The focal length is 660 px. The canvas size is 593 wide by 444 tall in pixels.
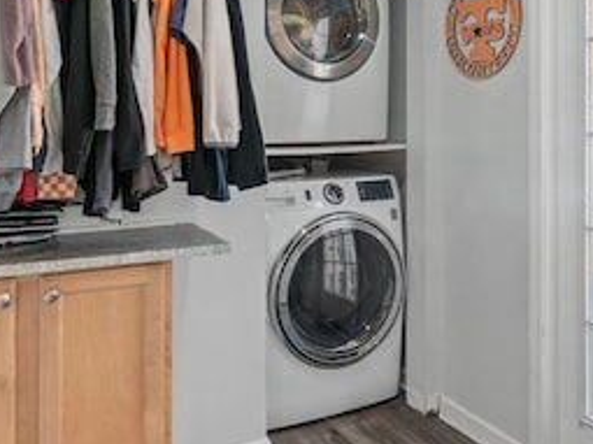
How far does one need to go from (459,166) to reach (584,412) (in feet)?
3.29

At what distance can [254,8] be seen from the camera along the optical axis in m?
2.32

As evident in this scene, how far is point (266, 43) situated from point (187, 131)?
0.90 meters

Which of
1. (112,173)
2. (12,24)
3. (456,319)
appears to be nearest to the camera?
(12,24)

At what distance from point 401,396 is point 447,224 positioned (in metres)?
0.84

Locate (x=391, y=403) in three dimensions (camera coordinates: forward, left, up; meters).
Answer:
(3.04, -0.43, -0.78)

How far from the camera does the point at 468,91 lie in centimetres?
256

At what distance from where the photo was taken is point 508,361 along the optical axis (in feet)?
8.30

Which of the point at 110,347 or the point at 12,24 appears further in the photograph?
the point at 110,347

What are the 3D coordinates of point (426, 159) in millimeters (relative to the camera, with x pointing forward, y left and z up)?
(2761, -560, 277)

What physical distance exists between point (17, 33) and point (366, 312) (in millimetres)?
1873

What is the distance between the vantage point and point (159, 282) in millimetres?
1917

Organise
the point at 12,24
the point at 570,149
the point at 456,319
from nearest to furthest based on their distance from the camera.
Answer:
1. the point at 12,24
2. the point at 570,149
3. the point at 456,319

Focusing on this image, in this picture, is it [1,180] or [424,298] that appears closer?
[1,180]

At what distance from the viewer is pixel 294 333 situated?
108 inches

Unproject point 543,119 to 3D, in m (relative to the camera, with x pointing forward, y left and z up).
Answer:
(2.22, -0.87, 0.36)

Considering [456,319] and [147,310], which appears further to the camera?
[456,319]

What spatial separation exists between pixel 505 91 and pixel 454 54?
1.10 feet

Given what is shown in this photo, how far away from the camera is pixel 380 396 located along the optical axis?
300 cm

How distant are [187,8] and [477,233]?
4.80 feet

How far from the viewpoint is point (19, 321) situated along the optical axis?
5.83 feet

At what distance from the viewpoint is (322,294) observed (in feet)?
9.17

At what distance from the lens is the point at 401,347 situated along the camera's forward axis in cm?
304
